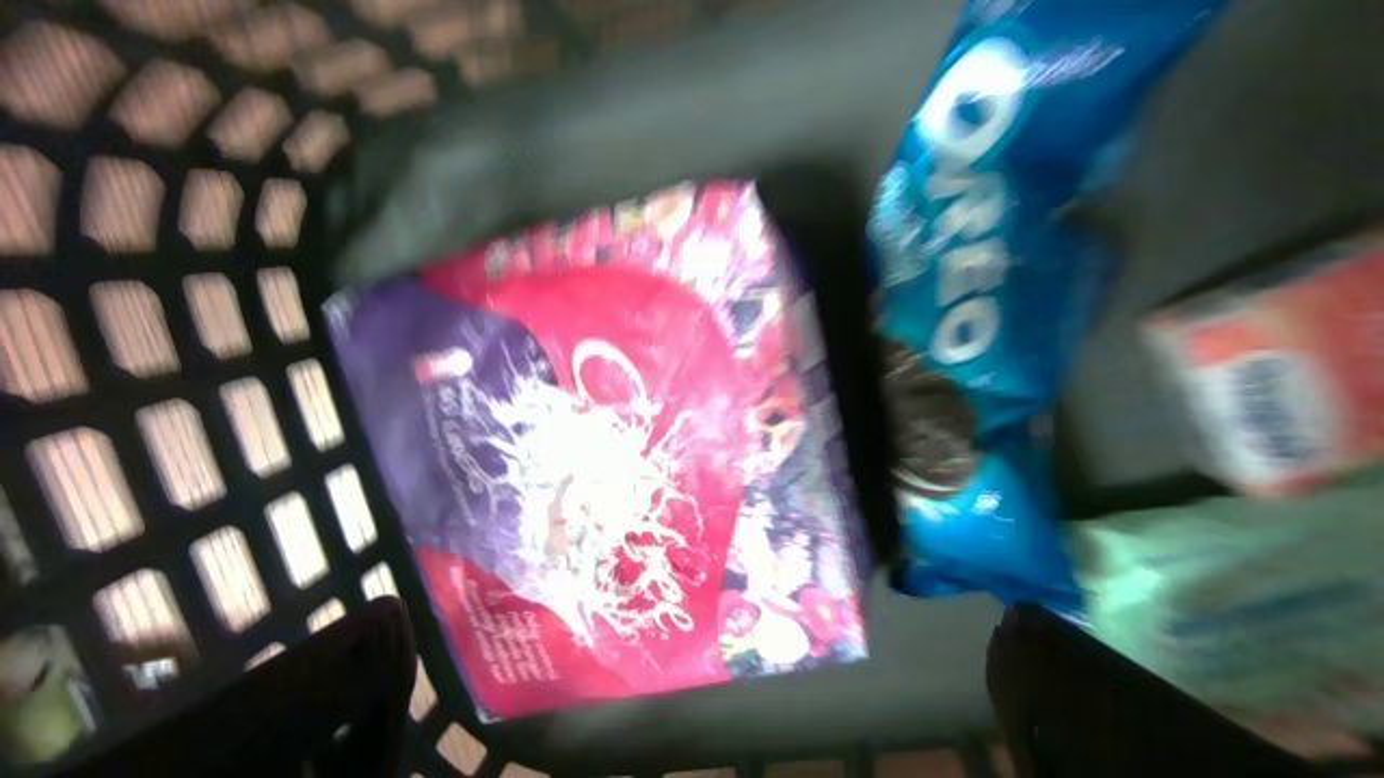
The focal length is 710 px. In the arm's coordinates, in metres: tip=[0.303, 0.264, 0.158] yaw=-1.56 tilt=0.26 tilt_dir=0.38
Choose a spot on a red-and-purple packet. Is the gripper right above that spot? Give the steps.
Red-and-purple packet: pixel (617, 441)
Where the gripper would land: (723, 468)
Gap right in the picture ~ -0.026 m
Gap up in the picture ~ 0.005 m
Picture right, in the arm's axes = (cos(yaw), sin(yaw)) = (cos(-1.56), sin(-1.56)) = (0.011, -1.000)
Picture up, in the arm's axes = (-sin(yaw), cos(yaw)) = (1.000, 0.011)
Move = gap right * picture right + gap up * picture up = -0.026 * (0.011, -1.000) + 0.005 * (1.000, 0.011) = (0.005, 0.026) m
New position = tip + move = (0.303, 0.264) + (0.005, 0.026) = (0.308, 0.290) m
Distance to move = sqrt(0.005**2 + 0.026**2) = 0.026 m
Lined up (within 0.02 m)? 0.026 >= 0.02, so no
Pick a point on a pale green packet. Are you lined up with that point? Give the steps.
Pale green packet: pixel (1212, 606)
Where the gripper would land: (723, 468)
Gap right in the picture ~ 0.132 m
Gap up in the picture ~ -0.041 m
Picture right, in the arm's axes = (cos(yaw), sin(yaw)) = (cos(-1.56), sin(-1.56)) = (0.011, -1.000)
Picture up, in the arm's axes = (-sin(yaw), cos(yaw)) = (1.000, 0.011)
Move = gap right * picture right + gap up * picture up = 0.132 * (0.011, -1.000) + (-0.041) * (1.000, 0.011) = (-0.040, -0.132) m
New position = tip + move = (0.303, 0.264) + (-0.040, -0.132) = (0.263, 0.132) m
Distance to move = sqrt((-0.040)**2 + (-0.132)**2) = 0.138 m
Lined up (within 0.02 m)? 0.138 >= 0.02, so no
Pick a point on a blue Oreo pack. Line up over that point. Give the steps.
Blue Oreo pack: pixel (985, 284)
Where the gripper would land: (723, 468)
Gap right in the picture ~ 0.063 m
Gap up in the picture ~ 0.043 m
Picture right, in the arm's axes = (cos(yaw), sin(yaw)) = (cos(-1.56), sin(-1.56)) = (0.011, -1.000)
Picture up, in the arm's axes = (-sin(yaw), cos(yaw)) = (1.000, 0.011)
Move = gap right * picture right + gap up * picture up = 0.063 * (0.011, -1.000) + 0.043 * (1.000, 0.011) = (0.044, -0.063) m
New position = tip + move = (0.303, 0.264) + (0.044, -0.063) = (0.347, 0.201) m
Distance to move = sqrt(0.044**2 + (-0.063)**2) = 0.077 m
Lined up before moving (within 0.02 m)? 0.077 >= 0.02, so no
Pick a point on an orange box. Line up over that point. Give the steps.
Orange box: pixel (1276, 390)
Where the gripper would land: (723, 468)
Gap right in the picture ~ 0.138 m
Gap up in the picture ~ 0.019 m
Picture right, in the arm's axes = (cos(yaw), sin(yaw)) = (cos(-1.56), sin(-1.56)) = (0.011, -1.000)
Picture up, in the arm's axes = (-sin(yaw), cos(yaw)) = (1.000, 0.011)
Move = gap right * picture right + gap up * picture up = 0.138 * (0.011, -1.000) + 0.019 * (1.000, 0.011) = (0.021, -0.138) m
New position = tip + move = (0.303, 0.264) + (0.021, -0.138) = (0.324, 0.126) m
Distance to move = sqrt(0.021**2 + (-0.138)**2) = 0.140 m
Lined up before moving (within 0.02 m)? 0.140 >= 0.02, so no
